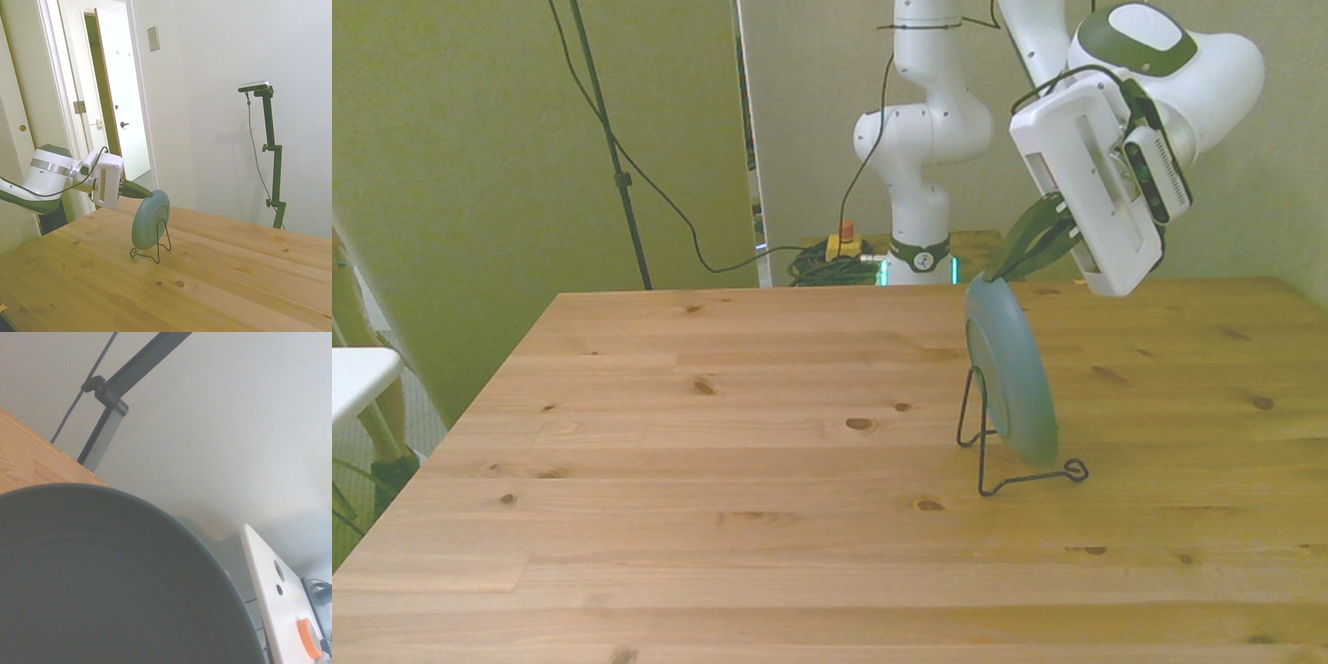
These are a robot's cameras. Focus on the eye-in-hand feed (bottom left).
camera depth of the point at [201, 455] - 1.026m.
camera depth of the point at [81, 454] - 0.639m.
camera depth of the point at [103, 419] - 0.646m.
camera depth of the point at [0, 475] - 0.412m.
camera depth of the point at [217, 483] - 1.122m.
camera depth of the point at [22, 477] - 0.437m.
